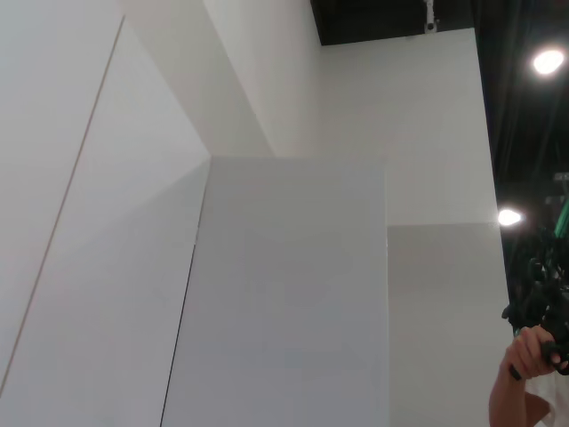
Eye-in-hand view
What's the z-distance of point (273, 318) from the camera, in mm? Roughly is fine. 1025
How far away does point (28, 292) sit from the point where this was shot, in mm? Roughly is fine. 656
depth from camera for point (157, 408)
Answer in mm. Roughly is fine. 937
the depth at point (260, 108), in mm? Roughly is fine. 1684
point (497, 17) vs point (452, 275), which is further away point (497, 17)
